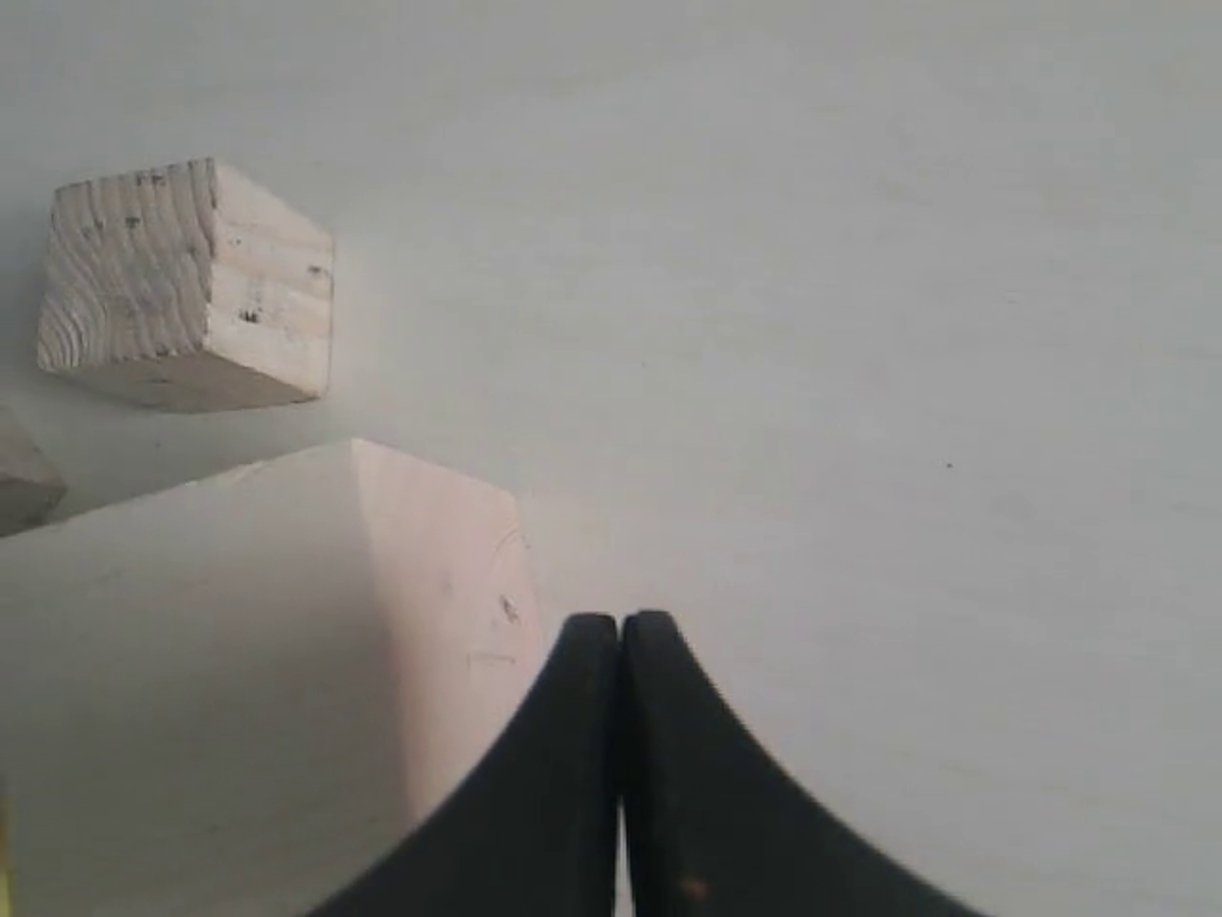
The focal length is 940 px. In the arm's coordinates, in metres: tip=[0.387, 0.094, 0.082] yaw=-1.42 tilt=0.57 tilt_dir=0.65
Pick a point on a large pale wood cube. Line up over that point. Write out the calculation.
Large pale wood cube: pixel (210, 650)
Going straight down, the gripper lands at: (739, 628)
Error right in the picture ≈ -0.083 m
Error up in the picture ≈ -0.002 m
Picture right, in the arm's axes = (cos(yaw), sin(yaw)) = (cos(-1.42), sin(-1.42)) = (0.150, -0.989)
Picture up, in the arm's axes = (-sin(yaw), cos(yaw)) = (0.989, 0.150)
Move = error right × picture right + error up × picture up = -0.083 × (0.150, -0.989) + (-0.002) × (0.989, 0.150) = (-0.014, 0.082) m
Target = tip + move = (0.387, 0.094) + (-0.014, 0.082) = (0.373, 0.176) m
Length of the move = √((-0.014)² + 0.082²) = 0.083 m
Lined up before the move (within 0.02 m)? 0.083 ≥ 0.02, so no
